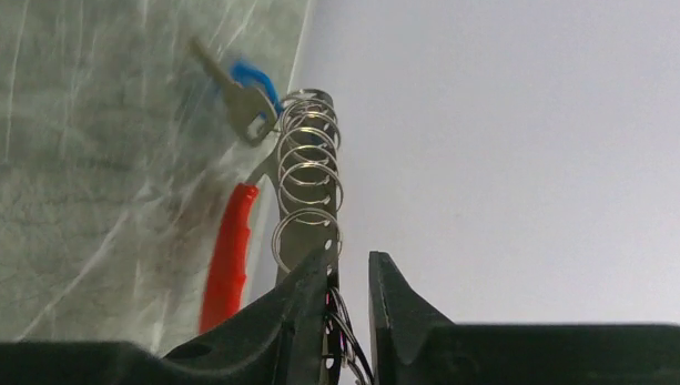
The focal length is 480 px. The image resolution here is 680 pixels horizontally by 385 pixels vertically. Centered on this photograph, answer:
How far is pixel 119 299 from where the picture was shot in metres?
0.193

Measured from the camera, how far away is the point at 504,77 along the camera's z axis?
297 mm

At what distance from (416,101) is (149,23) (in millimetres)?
177

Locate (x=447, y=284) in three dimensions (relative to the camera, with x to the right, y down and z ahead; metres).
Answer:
(0.065, 0.056, 0.287)

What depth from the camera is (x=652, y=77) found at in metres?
0.267

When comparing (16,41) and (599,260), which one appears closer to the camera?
(16,41)

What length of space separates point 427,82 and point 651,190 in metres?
0.147

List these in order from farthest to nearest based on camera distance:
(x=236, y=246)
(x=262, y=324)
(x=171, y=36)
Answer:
(x=236, y=246) > (x=171, y=36) > (x=262, y=324)

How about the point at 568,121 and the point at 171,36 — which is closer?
the point at 171,36

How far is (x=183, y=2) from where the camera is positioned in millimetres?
202

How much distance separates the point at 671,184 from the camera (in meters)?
0.253

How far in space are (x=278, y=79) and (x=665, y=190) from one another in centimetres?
22.4

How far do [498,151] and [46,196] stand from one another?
0.234m

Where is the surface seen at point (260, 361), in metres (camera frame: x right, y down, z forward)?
(-0.011, 0.023, 0.065)

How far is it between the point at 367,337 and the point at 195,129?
165 millimetres

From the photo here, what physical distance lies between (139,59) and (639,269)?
0.866 feet

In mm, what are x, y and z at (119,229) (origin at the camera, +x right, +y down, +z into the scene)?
(-84, 14, 189)

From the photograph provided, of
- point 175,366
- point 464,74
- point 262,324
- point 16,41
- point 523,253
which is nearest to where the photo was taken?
point 175,366

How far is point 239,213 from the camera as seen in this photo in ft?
0.829

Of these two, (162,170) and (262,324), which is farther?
(162,170)

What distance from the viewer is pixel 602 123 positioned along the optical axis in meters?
0.272

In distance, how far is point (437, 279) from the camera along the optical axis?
0.950ft

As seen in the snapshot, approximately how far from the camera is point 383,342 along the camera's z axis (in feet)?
0.256
